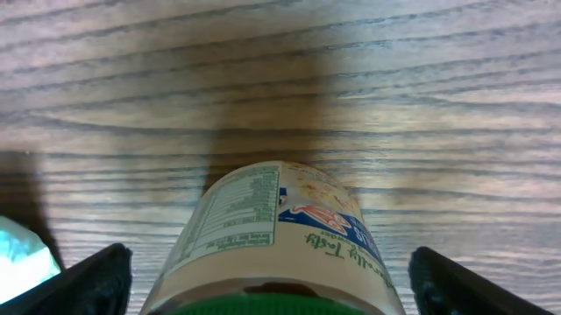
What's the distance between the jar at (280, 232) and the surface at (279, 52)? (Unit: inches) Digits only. 2.3
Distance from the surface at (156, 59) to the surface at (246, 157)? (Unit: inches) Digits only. 1.8
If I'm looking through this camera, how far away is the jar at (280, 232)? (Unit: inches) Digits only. 2.6
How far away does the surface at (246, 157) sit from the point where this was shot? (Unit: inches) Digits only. 4.2
